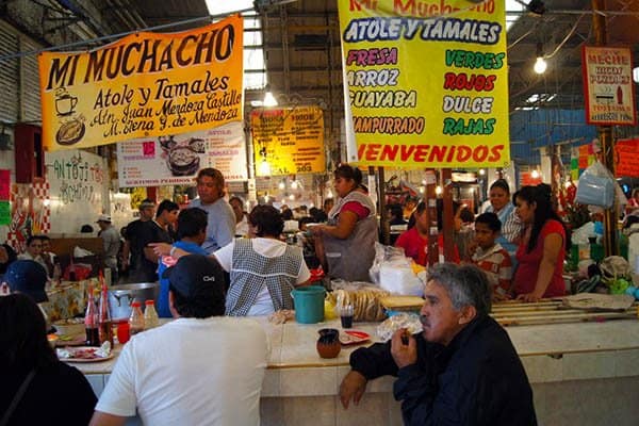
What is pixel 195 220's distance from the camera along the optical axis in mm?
4059

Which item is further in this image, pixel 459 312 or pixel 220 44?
pixel 220 44

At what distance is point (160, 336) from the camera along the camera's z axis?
2072mm

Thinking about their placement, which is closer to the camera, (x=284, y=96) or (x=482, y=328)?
(x=482, y=328)

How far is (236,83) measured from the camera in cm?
432

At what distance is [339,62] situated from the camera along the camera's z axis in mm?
15695

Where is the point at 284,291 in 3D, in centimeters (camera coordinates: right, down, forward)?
(-24, 53, 359)

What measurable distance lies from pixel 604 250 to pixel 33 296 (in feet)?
17.5

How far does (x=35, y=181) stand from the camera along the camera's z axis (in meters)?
8.76

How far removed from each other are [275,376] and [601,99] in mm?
4885

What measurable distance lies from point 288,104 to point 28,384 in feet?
33.5

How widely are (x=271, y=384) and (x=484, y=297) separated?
1146mm

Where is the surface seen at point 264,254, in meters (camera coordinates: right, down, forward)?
(-0.37, 0.28, 3.53)

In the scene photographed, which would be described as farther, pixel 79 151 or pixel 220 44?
pixel 79 151

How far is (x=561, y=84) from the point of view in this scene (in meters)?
17.4

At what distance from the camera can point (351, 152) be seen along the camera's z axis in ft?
11.1

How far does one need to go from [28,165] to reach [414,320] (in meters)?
7.57

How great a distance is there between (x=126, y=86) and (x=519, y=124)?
2485 centimetres

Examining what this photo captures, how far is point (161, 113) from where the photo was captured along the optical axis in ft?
14.5

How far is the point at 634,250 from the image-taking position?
5.05 m

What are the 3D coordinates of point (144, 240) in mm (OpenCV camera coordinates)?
(-2374, 368, 7113)

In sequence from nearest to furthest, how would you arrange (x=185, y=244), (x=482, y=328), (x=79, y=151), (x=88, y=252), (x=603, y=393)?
(x=482, y=328) → (x=603, y=393) → (x=185, y=244) → (x=88, y=252) → (x=79, y=151)

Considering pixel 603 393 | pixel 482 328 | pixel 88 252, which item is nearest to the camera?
pixel 482 328
